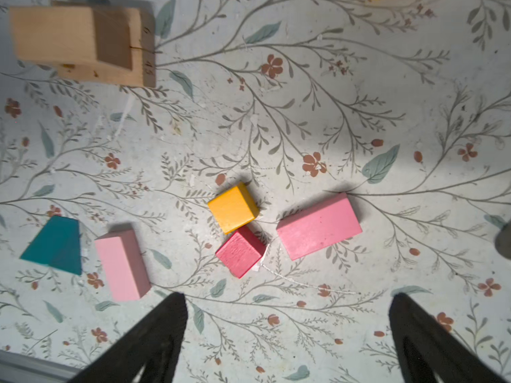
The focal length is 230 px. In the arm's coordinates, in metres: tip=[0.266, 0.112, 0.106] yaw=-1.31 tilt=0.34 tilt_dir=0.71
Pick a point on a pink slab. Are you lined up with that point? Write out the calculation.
Pink slab: at (319, 225)
Where the gripper would land: (302, 227)
Offset right in the image ≈ 0.013 m
Offset up in the image ≈ 0.002 m
Image right, in the arm's axes = (cos(yaw), sin(yaw)) = (cos(-1.31), sin(-1.31)) = (0.258, -0.966)
Image up, in the arm's axes = (-sin(yaw), cos(yaw)) = (0.966, 0.258)
Move = offset right · image right + offset up · image up = 0.013 · (0.258, -0.966) + 0.002 · (0.966, 0.258) = (0.005, -0.012) m
Goal = tip + move = (0.266, 0.112) + (0.005, -0.012) = (0.271, 0.100) m
Distance to move = √(0.005² + (-0.012)²) = 0.013 m
Lined up (within 0.02 m)? 0.013 < 0.02, so yes
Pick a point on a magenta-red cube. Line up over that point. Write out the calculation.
Magenta-red cube: at (240, 252)
Where the gripper would land: (302, 227)
Offset right in the image ≈ -0.051 m
Offset up in the image ≈ -0.023 m
Image right, in the arm's axes = (cos(yaw), sin(yaw)) = (cos(-1.31), sin(-1.31)) = (0.258, -0.966)
Image up, in the arm's axes = (-sin(yaw), cos(yaw)) = (0.966, 0.258)
Move = offset right · image right + offset up · image up = -0.051 · (0.258, -0.966) + (-0.023) · (0.966, 0.258) = (-0.035, 0.043) m
Goal = tip + move = (0.266, 0.112) + (-0.035, 0.043) = (0.231, 0.155) m
Distance to move = √((-0.035)² + 0.043²) = 0.055 m
Lined up already (within 0.02 m)? 0.055 ≥ 0.02, so no
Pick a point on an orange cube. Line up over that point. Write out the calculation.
Orange cube: at (233, 208)
Where the gripper would land: (302, 227)
Offset right in the image ≈ -0.055 m
Offset up in the image ≈ 0.013 m
Image right, in the arm's axes = (cos(yaw), sin(yaw)) = (cos(-1.31), sin(-1.31)) = (0.258, -0.966)
Image up, in the arm's axes = (-sin(yaw), cos(yaw)) = (0.966, 0.258)
Move = offset right · image right + offset up · image up = -0.055 · (0.258, -0.966) + 0.013 · (0.966, 0.258) = (-0.002, 0.056) m
Goal = tip + move = (0.266, 0.112) + (-0.002, 0.056) = (0.264, 0.168) m
Distance to move = √((-0.002)² + 0.056²) = 0.056 m
Lined up already (within 0.02 m)? 0.056 ≥ 0.02, so no
